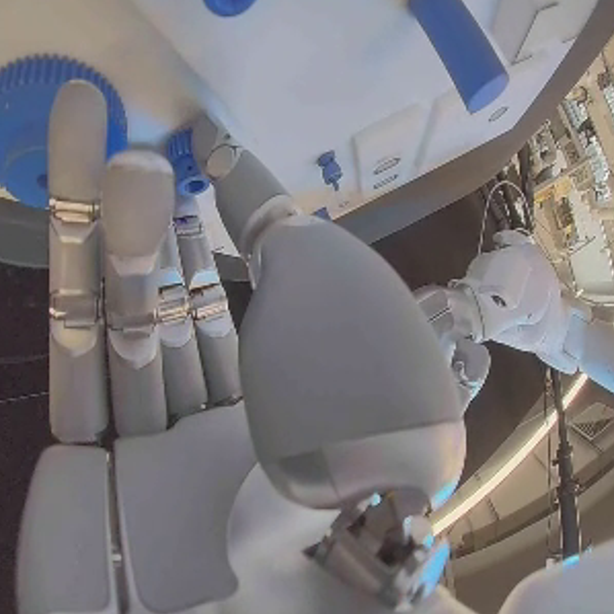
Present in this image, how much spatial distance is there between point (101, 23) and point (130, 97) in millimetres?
30

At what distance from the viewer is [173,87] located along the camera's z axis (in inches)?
3.15

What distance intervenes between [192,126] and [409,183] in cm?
29.0

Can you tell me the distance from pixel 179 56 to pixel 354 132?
0.394 ft

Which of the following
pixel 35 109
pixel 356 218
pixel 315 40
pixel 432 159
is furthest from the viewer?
pixel 356 218

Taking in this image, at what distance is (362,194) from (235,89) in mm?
221

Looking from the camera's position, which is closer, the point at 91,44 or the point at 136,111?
the point at 91,44

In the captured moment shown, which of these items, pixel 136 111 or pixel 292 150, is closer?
pixel 136 111

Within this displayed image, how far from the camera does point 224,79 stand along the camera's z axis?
7.5 cm

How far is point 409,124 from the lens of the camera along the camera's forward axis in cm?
17.1

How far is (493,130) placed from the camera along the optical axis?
24.9cm

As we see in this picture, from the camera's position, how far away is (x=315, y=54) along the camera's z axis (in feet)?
0.27

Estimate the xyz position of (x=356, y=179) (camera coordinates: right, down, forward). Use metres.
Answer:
(0.047, -0.091, 0.241)

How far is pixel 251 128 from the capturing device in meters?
0.11

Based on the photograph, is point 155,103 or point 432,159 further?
point 432,159

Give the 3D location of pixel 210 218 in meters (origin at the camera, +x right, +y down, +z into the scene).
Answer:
(-0.072, -0.053, 0.195)

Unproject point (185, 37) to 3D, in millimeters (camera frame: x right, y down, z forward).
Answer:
(-31, -58, 55)

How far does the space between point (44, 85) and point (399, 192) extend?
36.4 cm

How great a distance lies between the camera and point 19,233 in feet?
0.36

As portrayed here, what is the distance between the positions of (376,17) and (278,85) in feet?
0.14

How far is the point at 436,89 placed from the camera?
14.5 centimetres

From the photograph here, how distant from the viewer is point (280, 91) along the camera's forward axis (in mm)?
95

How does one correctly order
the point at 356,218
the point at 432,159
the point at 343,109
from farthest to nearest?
the point at 356,218 → the point at 432,159 → the point at 343,109
